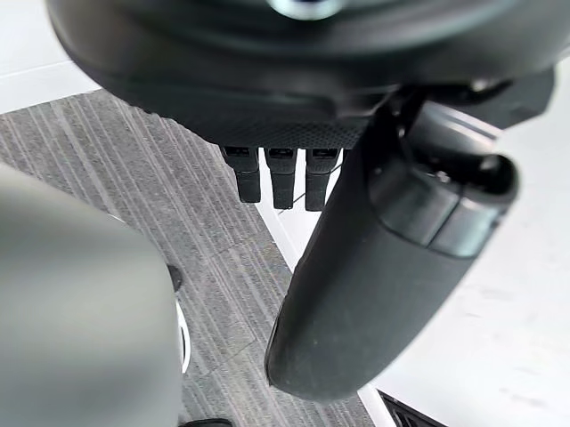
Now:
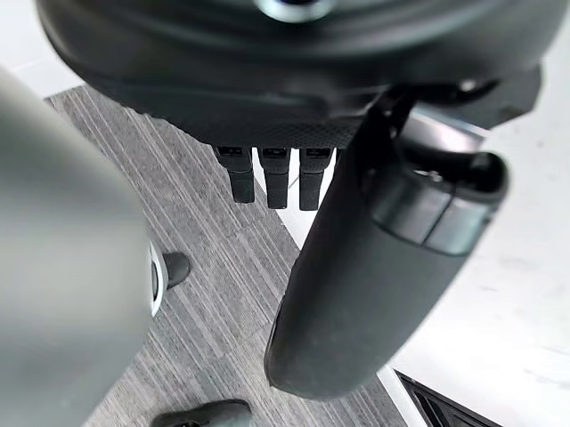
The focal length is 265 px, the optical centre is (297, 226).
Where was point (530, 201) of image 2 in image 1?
[511, 245]
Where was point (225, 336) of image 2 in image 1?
[212, 353]
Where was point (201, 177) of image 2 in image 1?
[197, 192]
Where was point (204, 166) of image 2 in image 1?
[201, 182]
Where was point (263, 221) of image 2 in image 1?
[255, 238]
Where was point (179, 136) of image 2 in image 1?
[178, 151]
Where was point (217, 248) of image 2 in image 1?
[209, 263]
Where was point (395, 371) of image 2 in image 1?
[379, 391]
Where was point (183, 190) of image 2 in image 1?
[179, 204]
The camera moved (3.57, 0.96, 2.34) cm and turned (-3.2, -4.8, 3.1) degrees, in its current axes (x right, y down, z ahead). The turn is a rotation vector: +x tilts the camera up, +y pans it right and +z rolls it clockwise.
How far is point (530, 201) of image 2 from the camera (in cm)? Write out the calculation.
Match in image 1: (511, 245)
Lens distortion: small
Corrected for the turn = (511, 245) rotated by (3.2, 4.8, -3.1) degrees = (550, 218)
Shift in x = 550 - 530 = 20 px
Pixels from centre = 550 - 297 = 253 px
Depth = (focal length * move right - pixels from centre * move ahead) / shift = (265 * 3.57 - 253 * 2.34) / 20 = (946.05 - 592.02) / 20 = 354.03 / 20 = 17.7 cm
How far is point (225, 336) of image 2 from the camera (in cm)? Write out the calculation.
Match in image 1: (212, 353)
Lens distortion: small
Corrected for the turn = (212, 353) rotated by (3.2, 4.8, -3.1) degrees = (244, 336)
Shift in x = 244 - 225 = 19 px
Pixels from centre = 244 - 297 = -53 px
Depth = (focal length * move right - pixels from centre * move ahead) / shift = (265 * 3.57 - (-53) * 2.34) / 19 = (946.05 - (-124.02)) / 19 = 1070.07 / 19 = 56.3 cm
